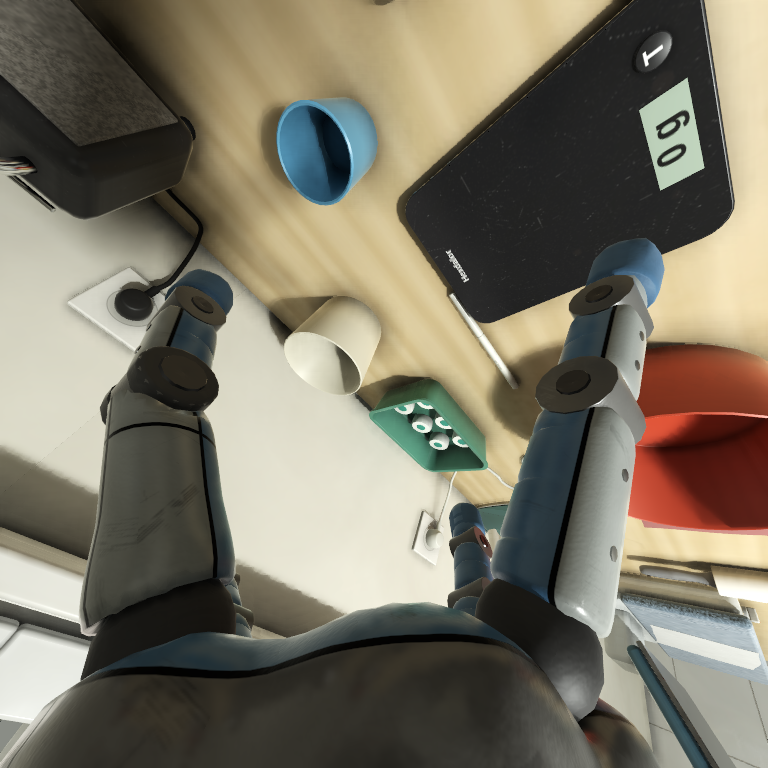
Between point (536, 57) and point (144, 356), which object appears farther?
point (536, 57)

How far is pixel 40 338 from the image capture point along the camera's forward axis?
323mm

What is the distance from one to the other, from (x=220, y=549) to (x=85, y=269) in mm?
495

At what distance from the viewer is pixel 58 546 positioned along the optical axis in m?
0.297

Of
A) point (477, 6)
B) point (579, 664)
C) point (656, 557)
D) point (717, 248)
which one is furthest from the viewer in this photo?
point (656, 557)

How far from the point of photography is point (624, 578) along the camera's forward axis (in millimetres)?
777

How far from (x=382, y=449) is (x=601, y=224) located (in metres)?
0.506

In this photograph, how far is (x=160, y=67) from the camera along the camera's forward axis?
305 millimetres

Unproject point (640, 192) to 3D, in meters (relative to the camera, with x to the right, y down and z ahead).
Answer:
(0.203, -0.151, 0.235)

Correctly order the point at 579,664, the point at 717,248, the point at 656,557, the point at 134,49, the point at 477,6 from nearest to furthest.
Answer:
the point at 579,664
the point at 477,6
the point at 717,248
the point at 134,49
the point at 656,557

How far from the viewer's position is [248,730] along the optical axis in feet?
0.081

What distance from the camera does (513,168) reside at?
25.2 centimetres

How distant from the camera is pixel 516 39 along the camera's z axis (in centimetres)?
21.3

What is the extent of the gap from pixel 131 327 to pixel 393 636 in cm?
47.9

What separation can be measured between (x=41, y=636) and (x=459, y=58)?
0.656 meters

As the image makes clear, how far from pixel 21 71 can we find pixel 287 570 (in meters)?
0.577

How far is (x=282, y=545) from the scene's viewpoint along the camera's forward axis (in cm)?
44.6

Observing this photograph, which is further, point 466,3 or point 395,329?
point 395,329

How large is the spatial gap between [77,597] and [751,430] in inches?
28.42

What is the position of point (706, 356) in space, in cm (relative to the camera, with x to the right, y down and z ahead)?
(32.5, -2.8, 30.0)

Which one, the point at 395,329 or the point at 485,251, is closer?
the point at 485,251

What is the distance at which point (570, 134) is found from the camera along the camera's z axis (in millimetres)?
225

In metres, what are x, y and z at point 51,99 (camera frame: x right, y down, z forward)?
(-0.267, -0.228, 0.239)
